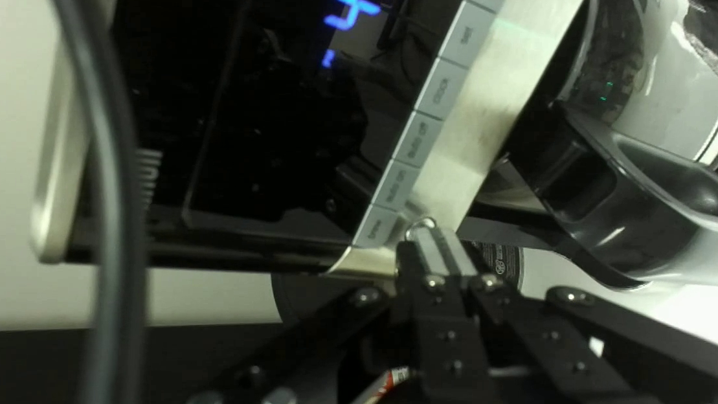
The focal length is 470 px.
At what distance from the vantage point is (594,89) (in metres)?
0.19

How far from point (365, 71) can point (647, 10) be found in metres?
0.15

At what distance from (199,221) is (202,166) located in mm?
16

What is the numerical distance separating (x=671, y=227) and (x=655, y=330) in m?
0.06

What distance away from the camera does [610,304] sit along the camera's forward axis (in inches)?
4.74

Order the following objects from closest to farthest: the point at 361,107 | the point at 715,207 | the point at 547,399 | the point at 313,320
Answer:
1. the point at 547,399
2. the point at 313,320
3. the point at 361,107
4. the point at 715,207

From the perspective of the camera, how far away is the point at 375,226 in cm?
15.1

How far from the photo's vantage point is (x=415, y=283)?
131 millimetres

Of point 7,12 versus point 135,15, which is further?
point 7,12

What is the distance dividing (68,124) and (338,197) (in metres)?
0.07

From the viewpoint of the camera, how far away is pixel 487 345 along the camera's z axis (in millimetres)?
115

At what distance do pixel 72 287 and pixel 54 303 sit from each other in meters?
0.02

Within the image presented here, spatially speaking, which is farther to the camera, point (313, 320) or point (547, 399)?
point (313, 320)

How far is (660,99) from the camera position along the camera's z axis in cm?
21.0

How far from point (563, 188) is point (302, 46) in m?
0.10

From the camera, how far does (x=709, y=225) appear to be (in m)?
0.16

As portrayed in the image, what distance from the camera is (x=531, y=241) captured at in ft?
0.84

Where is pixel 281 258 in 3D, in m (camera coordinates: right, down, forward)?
(-0.024, 0.018, 0.146)

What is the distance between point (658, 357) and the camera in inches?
4.08

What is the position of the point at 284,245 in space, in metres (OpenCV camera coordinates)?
(-0.023, 0.013, 0.143)

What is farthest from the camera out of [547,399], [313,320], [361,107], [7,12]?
[7,12]

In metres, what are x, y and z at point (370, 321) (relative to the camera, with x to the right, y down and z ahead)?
(0.003, 0.028, 0.111)

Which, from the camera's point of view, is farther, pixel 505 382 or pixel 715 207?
pixel 715 207
